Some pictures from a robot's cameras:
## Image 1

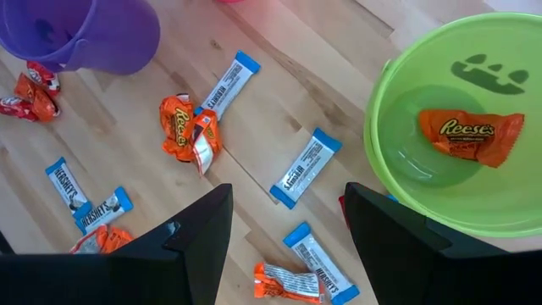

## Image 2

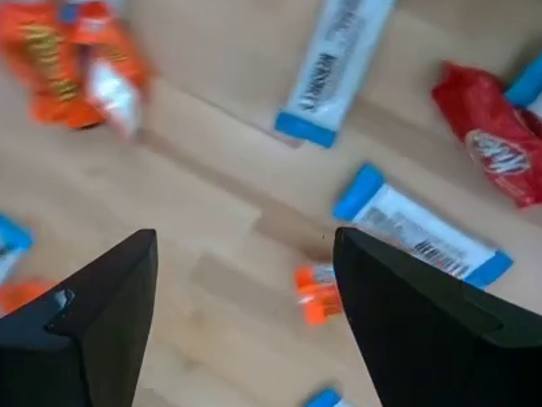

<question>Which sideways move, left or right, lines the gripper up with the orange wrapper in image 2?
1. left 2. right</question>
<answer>1</answer>
